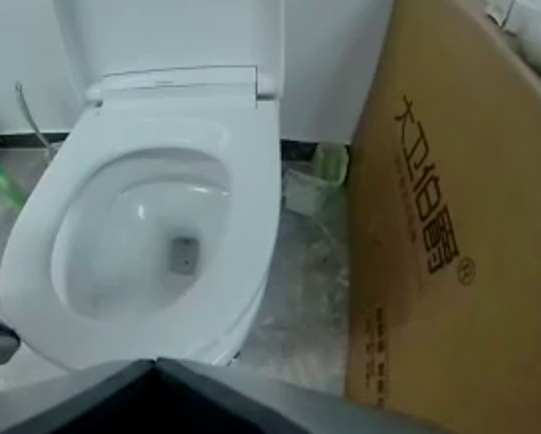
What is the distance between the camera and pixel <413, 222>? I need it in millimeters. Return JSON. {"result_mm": 534}
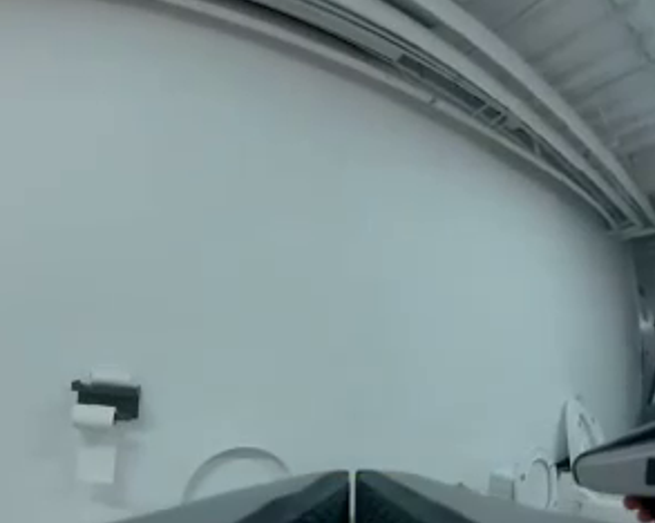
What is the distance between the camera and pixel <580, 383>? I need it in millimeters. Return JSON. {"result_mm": 1905}
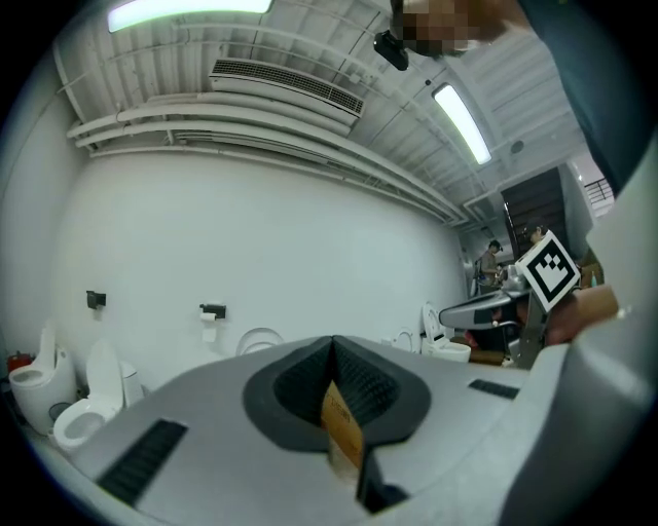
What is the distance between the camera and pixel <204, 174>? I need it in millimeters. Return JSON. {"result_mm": 1078}
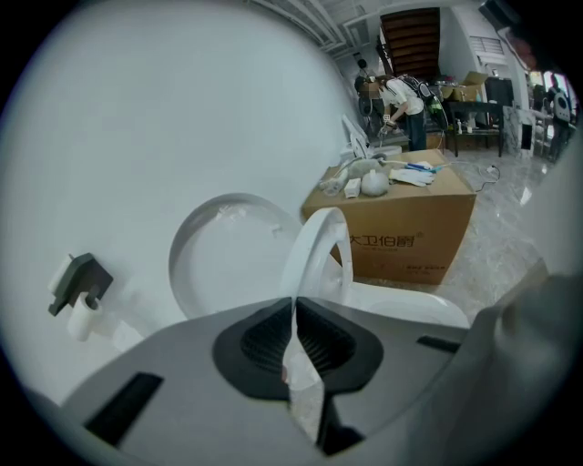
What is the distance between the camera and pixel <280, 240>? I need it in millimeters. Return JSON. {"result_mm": 381}
